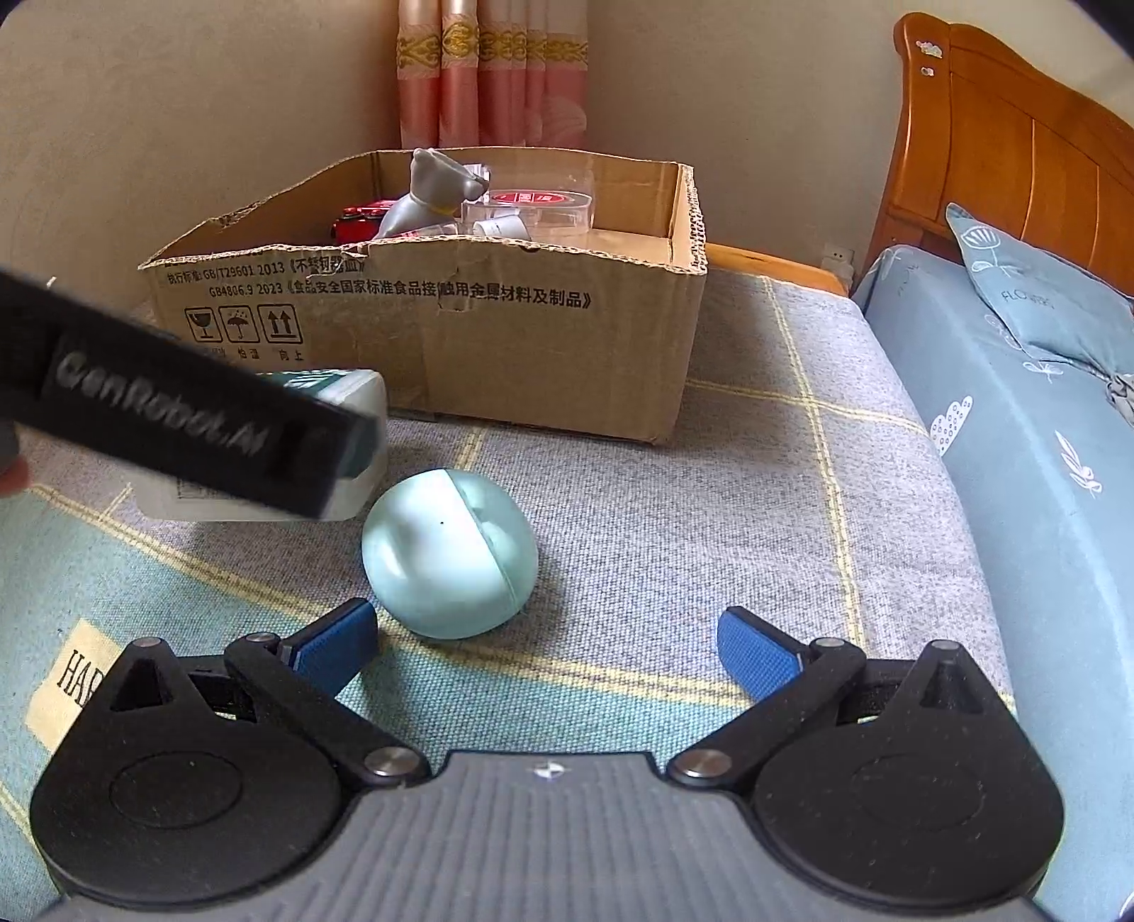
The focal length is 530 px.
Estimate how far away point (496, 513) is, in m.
0.154
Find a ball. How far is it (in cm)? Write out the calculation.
Location: (451, 558)
Edges: (372, 587), (526, 520)
Size in pixels = √((526 - 372)² + (587 - 520)²) = 168 px
Actual size ≈ 4.9 cm
Distance from the camera = focal length · actual size / size in pixels = 530 · 4.9 / 168 = 15.5 cm
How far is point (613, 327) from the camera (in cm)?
17.1
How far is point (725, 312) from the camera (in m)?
0.301
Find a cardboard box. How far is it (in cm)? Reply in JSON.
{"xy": [537, 334], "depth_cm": 17.8}
